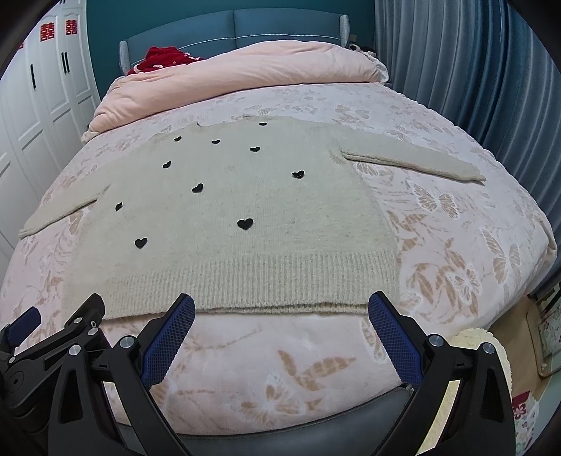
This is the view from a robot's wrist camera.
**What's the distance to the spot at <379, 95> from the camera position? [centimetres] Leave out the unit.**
87.3

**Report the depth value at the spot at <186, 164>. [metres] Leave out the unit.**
0.385

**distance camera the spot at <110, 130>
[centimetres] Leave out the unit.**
70.8

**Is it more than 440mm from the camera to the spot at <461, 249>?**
no

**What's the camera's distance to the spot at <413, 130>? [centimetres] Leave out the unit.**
55.8

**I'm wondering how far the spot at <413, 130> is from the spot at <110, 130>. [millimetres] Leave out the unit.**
1275

